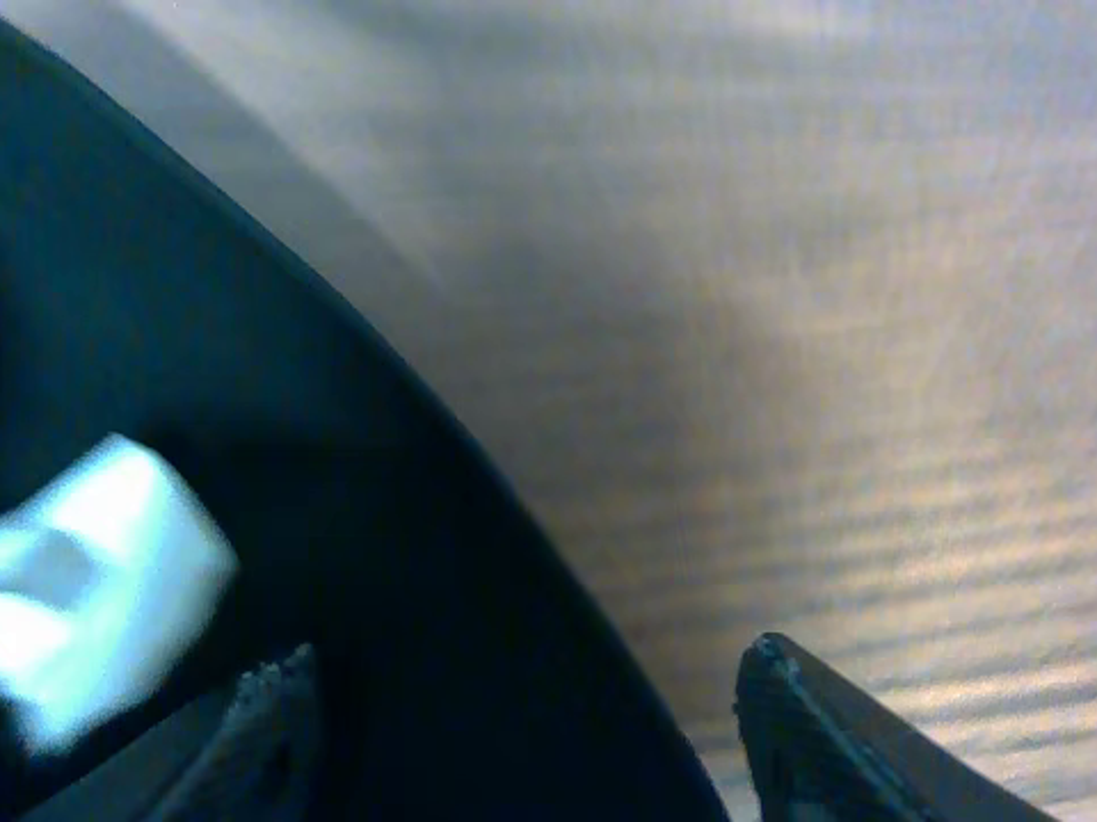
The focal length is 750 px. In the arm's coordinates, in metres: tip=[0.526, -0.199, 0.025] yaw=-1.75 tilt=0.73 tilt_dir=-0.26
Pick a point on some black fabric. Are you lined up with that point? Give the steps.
Black fabric: at (140, 343)
Where the gripper would land if it went straight down: (516, 661)
Offset right in the picture: about -0.067 m
Offset up in the picture: about 0.052 m
Picture right, in the arm's axes = (cos(yaw), sin(yaw)) = (cos(-1.75), sin(-1.75)) = (-0.178, -0.984)
Picture up, in the arm's axes = (-sin(yaw), cos(yaw)) = (0.984, -0.178)
Move = offset right * picture right + offset up * picture up = -0.067 * (-0.178, -0.984) + 0.052 * (0.984, -0.178) = (0.063, 0.057) m
Goal = tip + move = (0.526, -0.199) + (0.063, 0.057) = (0.589, -0.142) m
Distance to move = sqrt(0.063^2 + 0.057^2) = 0.085 m
Lined up (within 0.02 m)? 0.085 >= 0.02, so no
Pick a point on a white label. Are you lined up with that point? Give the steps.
White label: at (69, 581)
Where the gripper would land if it went straight down: (516, 661)
Offset right in the picture: about -0.068 m
Offset up in the picture: about 0.011 m
Picture right, in the arm's axes = (cos(yaw), sin(yaw)) = (cos(-1.75), sin(-1.75)) = (-0.178, -0.984)
Picture up, in the arm's axes = (-sin(yaw), cos(yaw)) = (0.984, -0.178)
Move = offset right * picture right + offset up * picture up = -0.068 * (-0.178, -0.984) + 0.011 * (0.984, -0.178) = (0.023, 0.065) m
Goal = tip + move = (0.526, -0.199) + (0.023, 0.065) = (0.549, -0.134) m
Distance to move = sqrt(0.023^2 + 0.065^2) = 0.069 m
Lined up (within 0.02 m)? 0.069 >= 0.02, so no
